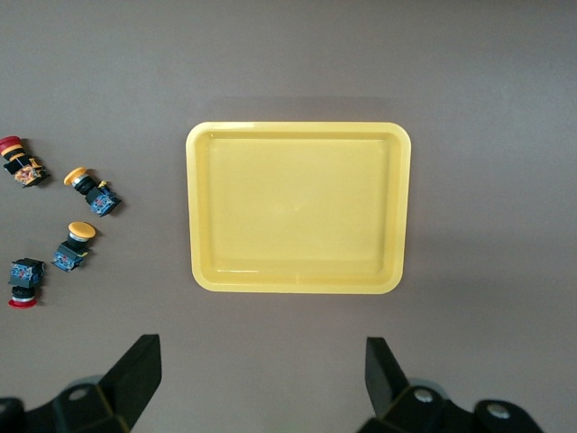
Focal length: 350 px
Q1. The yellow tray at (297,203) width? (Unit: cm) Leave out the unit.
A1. 33.2

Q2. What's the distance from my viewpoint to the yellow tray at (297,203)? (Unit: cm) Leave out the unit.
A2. 55.9

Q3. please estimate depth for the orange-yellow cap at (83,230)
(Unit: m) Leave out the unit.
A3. 0.555

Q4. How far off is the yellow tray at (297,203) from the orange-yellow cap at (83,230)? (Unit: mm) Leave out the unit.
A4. 346

